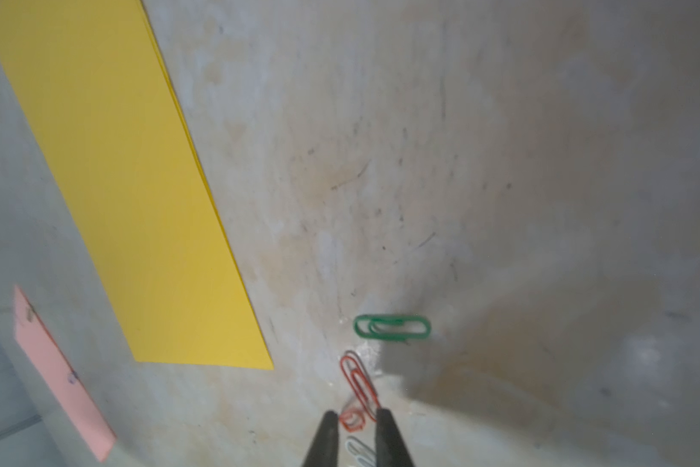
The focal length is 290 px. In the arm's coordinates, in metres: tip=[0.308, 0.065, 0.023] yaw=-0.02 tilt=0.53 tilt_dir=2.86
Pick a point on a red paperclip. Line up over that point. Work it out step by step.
Red paperclip: at (358, 382)
Spot straight below the gripper: (378, 390)
Gap right in the image ≈ -0.008 m
Gap up in the image ≈ 0.000 m
Image right, in the arm's axes = (cos(yaw), sin(yaw)) = (cos(-0.02), sin(-0.02)) = (1.000, -0.020)
Image up, in the arm's axes = (-sin(yaw), cos(yaw)) = (0.020, 1.000)
Move = gap right × image right + gap up × image up = -0.008 × (1.000, -0.020) + 0.000 × (0.020, 1.000) = (-0.008, 0.000) m
Goal = tip + move = (0.308, 0.065) + (-0.008, 0.000) = (0.300, 0.065) m
Length of the move = √((-0.008)² + 0.000²) = 0.008 m
Lined up to begin with (within 0.02 m)? 0.008 < 0.02, so yes
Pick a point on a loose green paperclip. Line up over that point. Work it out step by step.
Loose green paperclip: at (392, 327)
Spot straight below the gripper: (378, 390)
Gap right in the image ≈ 0.005 m
Gap up in the image ≈ 0.026 m
Image right, in the arm's axes = (cos(yaw), sin(yaw)) = (cos(-0.02), sin(-0.02)) = (1.000, -0.020)
Image up, in the arm's axes = (-sin(yaw), cos(yaw)) = (0.020, 1.000)
Move = gap right × image right + gap up × image up = 0.005 × (1.000, -0.020) + 0.026 × (0.020, 1.000) = (0.006, 0.026) m
Goal = tip + move = (0.308, 0.065) + (0.006, 0.026) = (0.314, 0.091) m
Length of the move = √(0.006² + 0.026²) = 0.027 m
Lined up to begin with (within 0.02 m)? 0.027 ≥ 0.02, so no
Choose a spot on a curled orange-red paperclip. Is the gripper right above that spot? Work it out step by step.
Curled orange-red paperclip: at (351, 417)
Spot straight below the gripper: (378, 390)
Gap right in the image ≈ -0.012 m
Gap up in the image ≈ -0.018 m
Image right, in the arm's axes = (cos(yaw), sin(yaw)) = (cos(-0.02), sin(-0.02)) = (1.000, -0.020)
Image up, in the arm's axes = (-sin(yaw), cos(yaw)) = (0.020, 1.000)
Move = gap right × image right + gap up × image up = -0.012 × (1.000, -0.020) + (-0.018) × (0.020, 1.000) = (-0.012, -0.018) m
Goal = tip + move = (0.308, 0.065) + (-0.012, -0.018) = (0.296, 0.047) m
Length of the move = √((-0.012)² + (-0.018)²) = 0.022 m
Lined up (within 0.02 m)? 0.022 ≥ 0.02, so no
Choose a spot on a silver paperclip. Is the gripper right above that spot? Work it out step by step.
Silver paperclip: at (361, 457)
Spot straight below the gripper: (378, 390)
Gap right in the image ≈ -0.006 m
Gap up in the image ≈ -0.036 m
Image right, in the arm's axes = (cos(yaw), sin(yaw)) = (cos(-0.02), sin(-0.02)) = (1.000, -0.020)
Image up, in the arm's axes = (-sin(yaw), cos(yaw)) = (0.020, 1.000)
Move = gap right × image right + gap up × image up = -0.006 × (1.000, -0.020) + (-0.036) × (0.020, 1.000) = (-0.007, -0.036) m
Goal = tip + move = (0.308, 0.065) + (-0.007, -0.036) = (0.301, 0.029) m
Length of the move = √((-0.007)² + (-0.036)²) = 0.037 m
Lined up (within 0.02 m)? 0.037 ≥ 0.02, so no
